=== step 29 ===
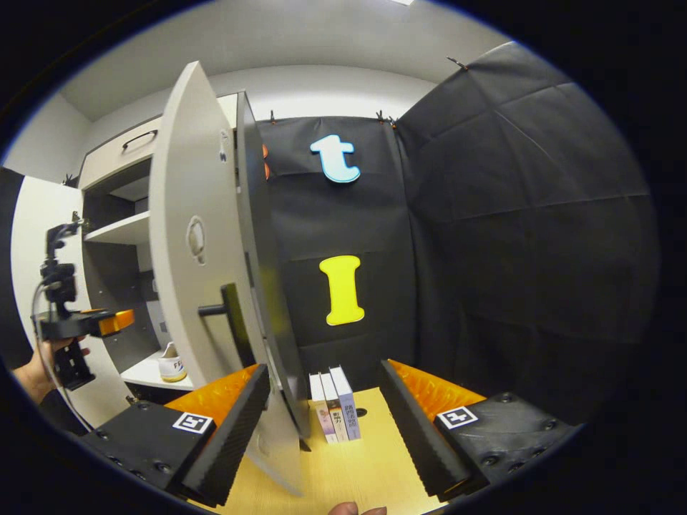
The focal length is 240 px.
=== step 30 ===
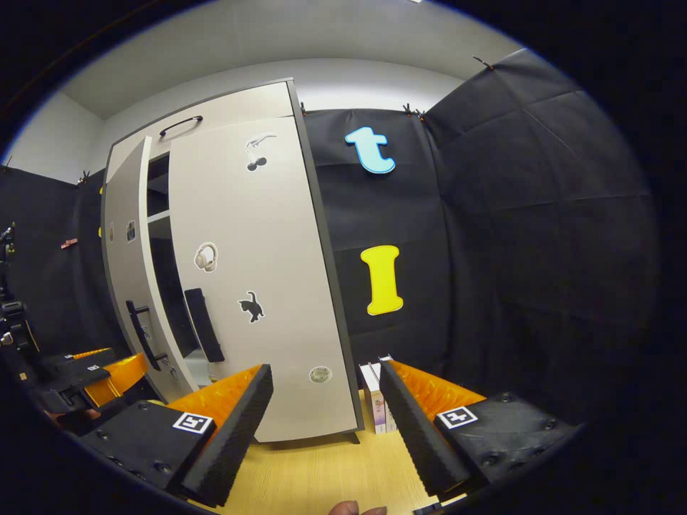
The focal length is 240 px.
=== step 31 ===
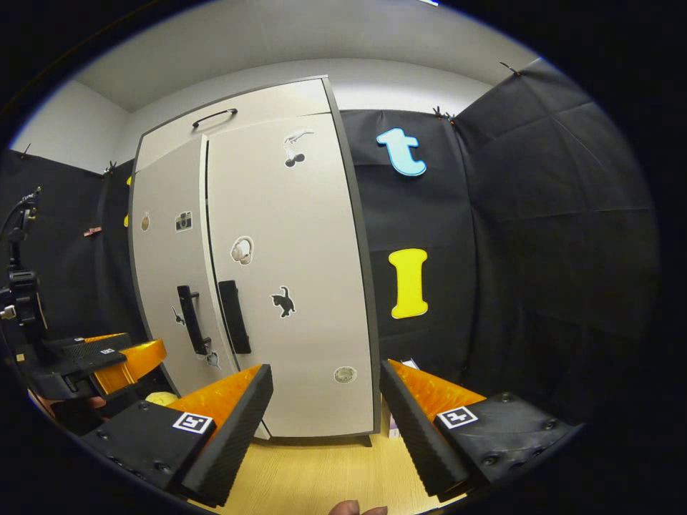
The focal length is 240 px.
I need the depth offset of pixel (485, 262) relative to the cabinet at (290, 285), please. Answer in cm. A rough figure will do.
It's 48 centimetres farther away.
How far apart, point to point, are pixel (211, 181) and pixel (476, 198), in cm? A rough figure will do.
I'd say 97 centimetres.
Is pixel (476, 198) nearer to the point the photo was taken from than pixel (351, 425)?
Nope
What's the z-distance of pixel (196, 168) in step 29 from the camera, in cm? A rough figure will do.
Roughly 18 centimetres from the viewpoint.
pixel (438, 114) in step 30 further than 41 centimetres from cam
Yep
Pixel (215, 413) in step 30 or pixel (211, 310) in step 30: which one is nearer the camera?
Pixel (215, 413) in step 30, by the look of it.
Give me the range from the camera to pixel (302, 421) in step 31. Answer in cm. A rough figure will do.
It's 37 centimetres away.
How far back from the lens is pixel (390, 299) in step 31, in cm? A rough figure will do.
The camera is 86 centimetres from pixel (390, 299) in step 31.
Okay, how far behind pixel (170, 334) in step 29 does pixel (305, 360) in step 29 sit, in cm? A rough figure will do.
71 centimetres, approximately.
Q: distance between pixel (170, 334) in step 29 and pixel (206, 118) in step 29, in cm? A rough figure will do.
~28 centimetres
